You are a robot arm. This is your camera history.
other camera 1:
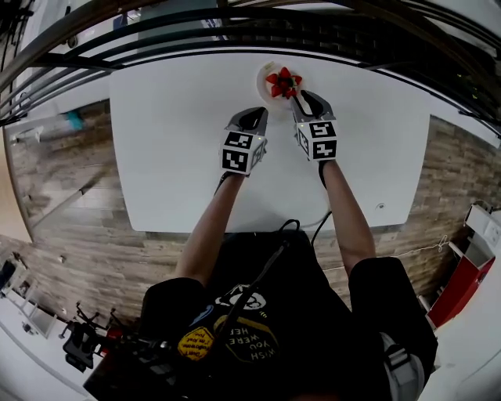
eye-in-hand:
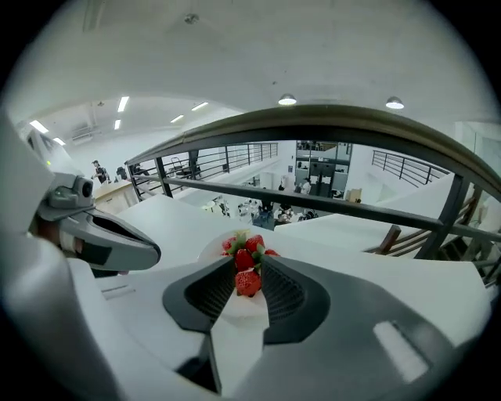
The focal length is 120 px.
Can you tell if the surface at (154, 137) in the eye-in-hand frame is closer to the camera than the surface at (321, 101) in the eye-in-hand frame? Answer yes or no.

No

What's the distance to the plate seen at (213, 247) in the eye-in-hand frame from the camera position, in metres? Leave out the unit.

0.21

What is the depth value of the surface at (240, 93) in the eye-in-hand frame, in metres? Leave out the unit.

2.92

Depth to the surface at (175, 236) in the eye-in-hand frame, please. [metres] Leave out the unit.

0.25

